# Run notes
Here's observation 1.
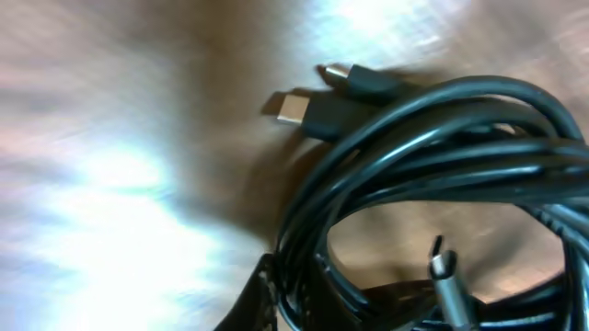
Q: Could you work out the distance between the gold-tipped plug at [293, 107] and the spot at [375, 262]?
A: 2.7 in
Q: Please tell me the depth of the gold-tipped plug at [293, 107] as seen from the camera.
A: 3.2 in
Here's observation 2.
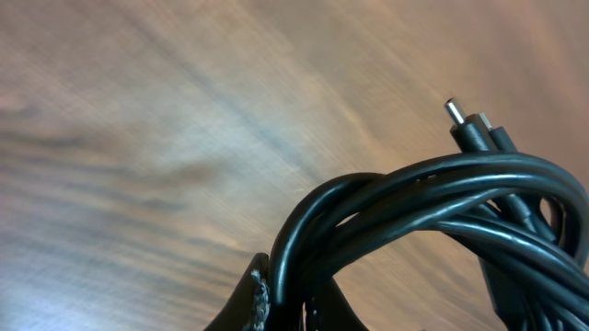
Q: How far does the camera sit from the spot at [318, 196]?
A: 3.5 in
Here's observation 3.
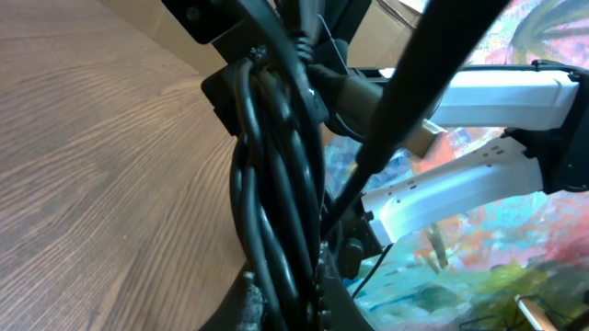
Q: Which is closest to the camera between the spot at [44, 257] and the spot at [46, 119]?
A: the spot at [44, 257]
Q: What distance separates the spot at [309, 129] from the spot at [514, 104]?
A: 12.5 in
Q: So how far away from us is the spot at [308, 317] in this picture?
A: 3.2 in
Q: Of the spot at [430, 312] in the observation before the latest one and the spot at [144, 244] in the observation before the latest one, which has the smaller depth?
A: the spot at [144, 244] in the observation before the latest one
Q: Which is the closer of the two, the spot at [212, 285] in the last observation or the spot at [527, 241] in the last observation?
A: the spot at [212, 285] in the last observation
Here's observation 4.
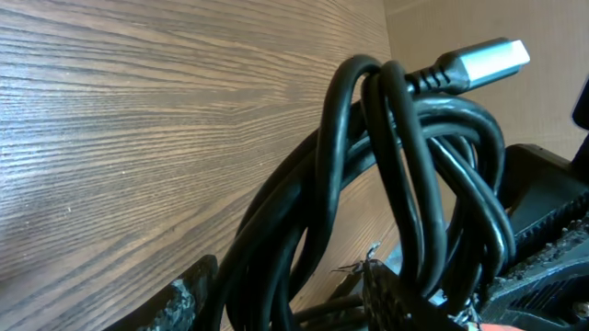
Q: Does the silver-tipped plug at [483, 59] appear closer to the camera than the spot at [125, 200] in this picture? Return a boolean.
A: true
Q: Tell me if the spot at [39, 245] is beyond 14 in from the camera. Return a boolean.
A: false
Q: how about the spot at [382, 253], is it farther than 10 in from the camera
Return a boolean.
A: true
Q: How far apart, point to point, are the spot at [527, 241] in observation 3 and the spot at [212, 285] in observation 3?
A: 46.3 in
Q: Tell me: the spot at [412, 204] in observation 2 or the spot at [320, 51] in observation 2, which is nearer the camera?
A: the spot at [412, 204] in observation 2
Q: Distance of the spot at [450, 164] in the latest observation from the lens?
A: 3.8 in
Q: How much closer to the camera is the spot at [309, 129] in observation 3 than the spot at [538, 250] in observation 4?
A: 1.2 in
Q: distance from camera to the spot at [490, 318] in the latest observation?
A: 4.3 in
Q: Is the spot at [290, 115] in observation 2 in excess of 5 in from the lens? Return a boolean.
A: true
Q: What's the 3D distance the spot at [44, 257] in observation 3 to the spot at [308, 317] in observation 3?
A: 12.8 in
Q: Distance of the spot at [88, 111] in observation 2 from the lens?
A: 7.9 in
